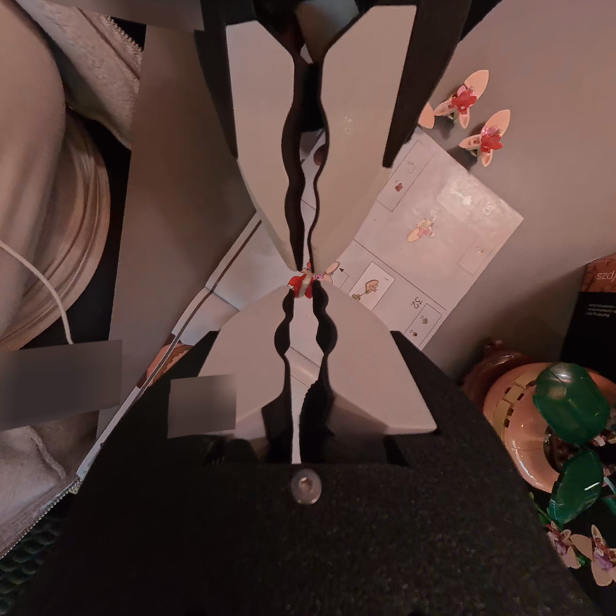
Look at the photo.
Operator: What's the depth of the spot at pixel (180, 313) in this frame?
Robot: 20.9 cm
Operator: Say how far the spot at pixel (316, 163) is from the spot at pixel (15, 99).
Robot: 16.6 cm
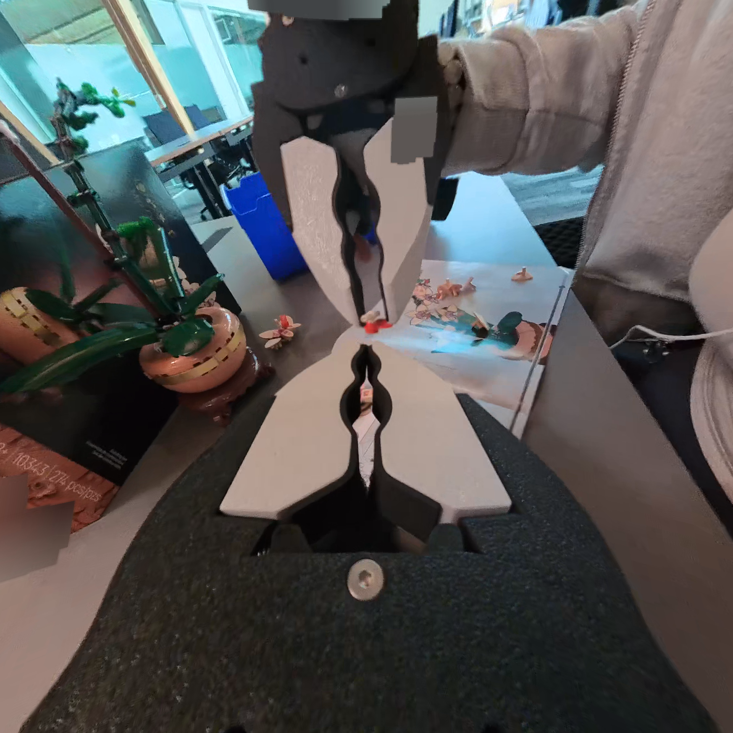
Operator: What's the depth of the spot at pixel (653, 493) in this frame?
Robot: 16.0 cm
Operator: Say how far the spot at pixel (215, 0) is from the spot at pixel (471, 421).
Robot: 757.8 cm
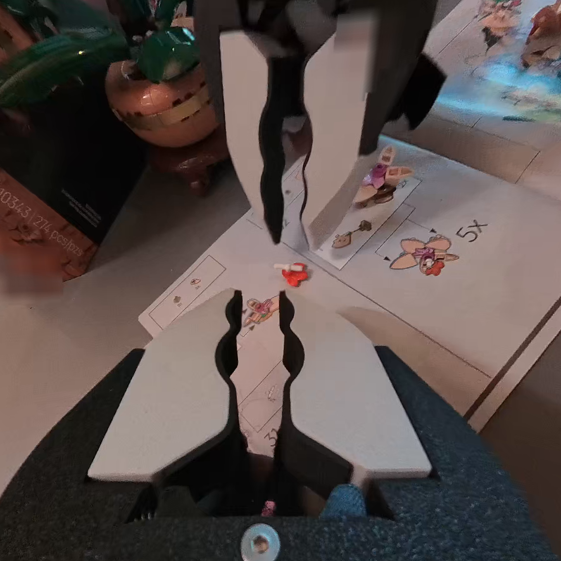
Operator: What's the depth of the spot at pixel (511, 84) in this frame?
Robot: 23.2 cm
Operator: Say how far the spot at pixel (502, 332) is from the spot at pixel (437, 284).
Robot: 3.6 cm
